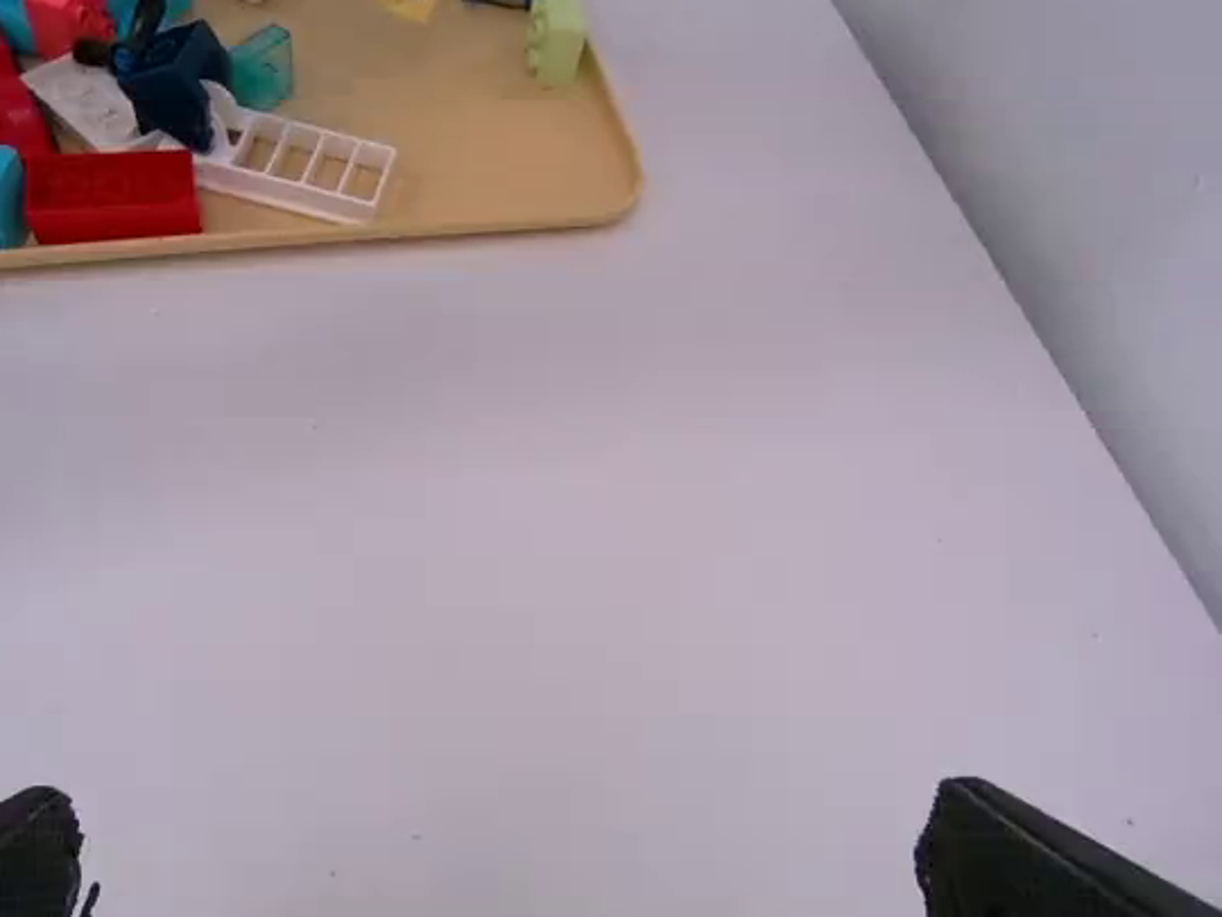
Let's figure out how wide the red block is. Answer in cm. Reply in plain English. Looks like 3.4 cm.
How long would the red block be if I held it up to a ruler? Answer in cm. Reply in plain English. My estimate is 6.5 cm.
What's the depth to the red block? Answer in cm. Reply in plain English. Depth: 34.9 cm.
